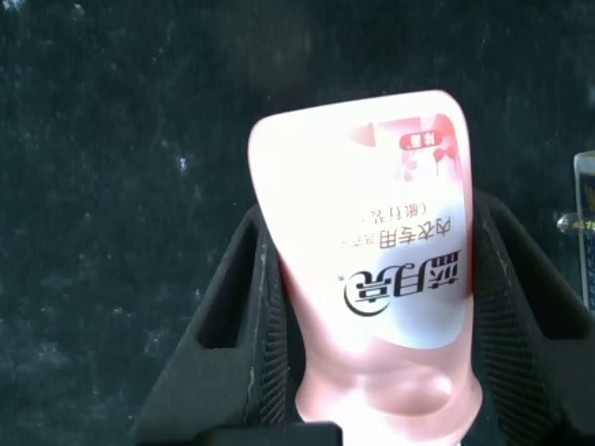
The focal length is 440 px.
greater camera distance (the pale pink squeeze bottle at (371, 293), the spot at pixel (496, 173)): spot at pixel (496, 173)
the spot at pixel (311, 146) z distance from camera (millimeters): 92
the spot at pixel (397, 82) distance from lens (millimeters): 118
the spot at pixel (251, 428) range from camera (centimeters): 6.4
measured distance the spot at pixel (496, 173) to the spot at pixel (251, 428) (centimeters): 9.8
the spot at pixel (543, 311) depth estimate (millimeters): 79
